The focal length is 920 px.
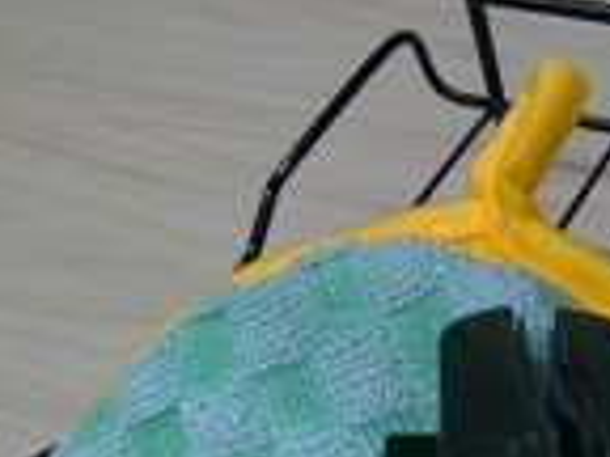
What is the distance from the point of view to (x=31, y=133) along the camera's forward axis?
0.37 meters

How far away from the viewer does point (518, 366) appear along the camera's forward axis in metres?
0.09

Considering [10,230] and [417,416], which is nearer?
[417,416]

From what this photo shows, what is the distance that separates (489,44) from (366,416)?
0.13m

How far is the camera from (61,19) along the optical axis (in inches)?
16.72

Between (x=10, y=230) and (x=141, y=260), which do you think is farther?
(x=10, y=230)

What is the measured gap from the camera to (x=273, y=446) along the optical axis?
12.6cm

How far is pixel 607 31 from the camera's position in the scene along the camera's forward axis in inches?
11.48

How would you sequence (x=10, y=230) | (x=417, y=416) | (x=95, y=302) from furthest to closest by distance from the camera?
(x=10, y=230), (x=95, y=302), (x=417, y=416)

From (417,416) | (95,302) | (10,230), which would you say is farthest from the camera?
(10,230)

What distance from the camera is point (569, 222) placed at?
240 mm

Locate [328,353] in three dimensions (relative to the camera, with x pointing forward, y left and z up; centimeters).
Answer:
(13.3, -0.4, -1.8)

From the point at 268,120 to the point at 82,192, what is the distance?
0.223 ft

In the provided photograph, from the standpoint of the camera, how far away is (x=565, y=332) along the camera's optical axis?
10.0cm

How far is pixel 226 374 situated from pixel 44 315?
0.17 metres

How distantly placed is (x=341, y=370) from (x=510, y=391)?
1.84 inches

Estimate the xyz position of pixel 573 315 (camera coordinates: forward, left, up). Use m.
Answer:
(0.106, -0.032, -0.010)

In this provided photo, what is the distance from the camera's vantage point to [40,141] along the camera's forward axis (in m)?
0.36

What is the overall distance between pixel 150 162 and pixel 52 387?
3.59 inches

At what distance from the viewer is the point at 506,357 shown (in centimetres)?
9.3

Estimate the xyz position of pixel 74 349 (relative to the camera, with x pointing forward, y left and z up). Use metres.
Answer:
(0.278, 0.066, -0.036)

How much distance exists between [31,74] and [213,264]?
0.525 feet
